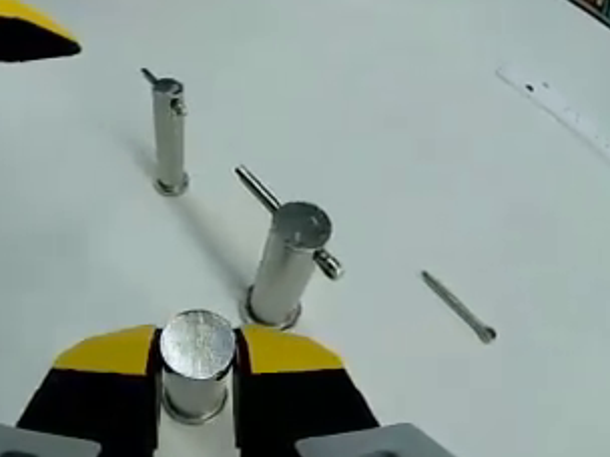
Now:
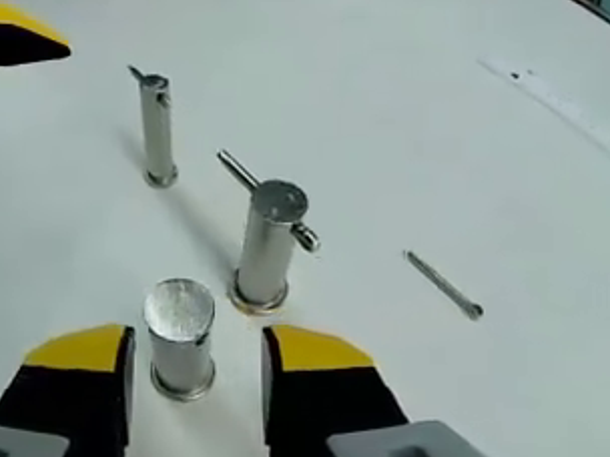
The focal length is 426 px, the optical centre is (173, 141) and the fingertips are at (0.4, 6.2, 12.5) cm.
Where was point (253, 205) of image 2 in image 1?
[274, 228]
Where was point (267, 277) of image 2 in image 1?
[282, 298]
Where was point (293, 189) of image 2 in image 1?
[317, 212]
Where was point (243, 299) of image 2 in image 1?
[255, 319]
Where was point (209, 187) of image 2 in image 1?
[223, 200]
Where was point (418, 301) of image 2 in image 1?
[432, 323]
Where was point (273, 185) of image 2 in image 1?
[296, 207]
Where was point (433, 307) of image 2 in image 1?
[447, 330]
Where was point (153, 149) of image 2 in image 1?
[165, 156]
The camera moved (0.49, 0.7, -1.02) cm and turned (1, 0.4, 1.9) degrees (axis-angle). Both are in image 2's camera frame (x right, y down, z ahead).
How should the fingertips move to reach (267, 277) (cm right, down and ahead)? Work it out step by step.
In image 1: (282, 298)
Lens distortion: too large to triangulate
Depth by eye ≈ 15.3 cm
Right of the camera ≈ 3.6 cm
Down from the camera ≈ 5.2 cm
Offset = (right, down, depth) − fingertips = (3.6, 5.2, 15.3) − (0.4, 6.2, 12.5) = (3.2, -1.0, 2.8) cm
Between the fingers? no
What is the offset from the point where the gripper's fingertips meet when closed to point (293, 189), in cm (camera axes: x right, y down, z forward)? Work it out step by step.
In image 1: (317, 212)
Lens distortion: small
Without the rotation = (317, 212) rotated by (-1, -0.4, -1.9) degrees = (317, 215)
Disparity in y = 215 − 189 = 26 px
Pixels from centre = 215 − 141 = 74 px
Depth = (focal length × move down − pixels from centre × move ahead) ÷ disparity = (426 × 0.7 − 74 × (-1.02)) ÷ 26 = (298.2 − (-75.48)) ÷ 26 = 373.68 ÷ 26 = 14.4 cm
Right of the camera ≈ 4.2 cm
Down from the camera ≈ 1.7 cm
Offset = (right, down, depth) − fingertips = (4.2, 1.7, 14.4) − (0.4, 6.2, 12.5) = (3.8, -4.5, 1.9) cm
Between the fingers? no
